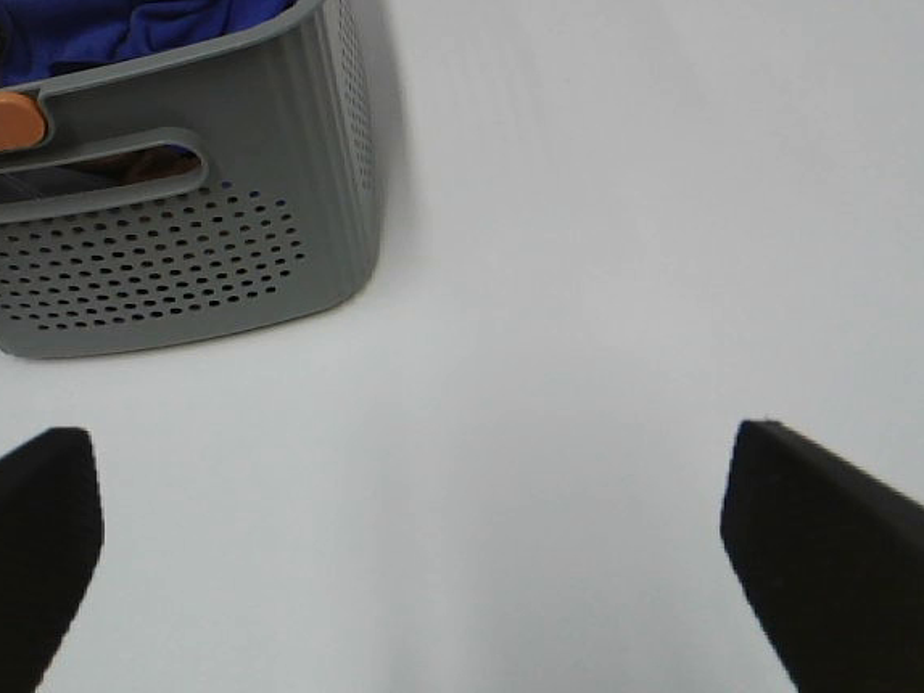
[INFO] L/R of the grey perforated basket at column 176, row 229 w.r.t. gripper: Left
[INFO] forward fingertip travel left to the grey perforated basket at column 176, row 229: 25.8 cm
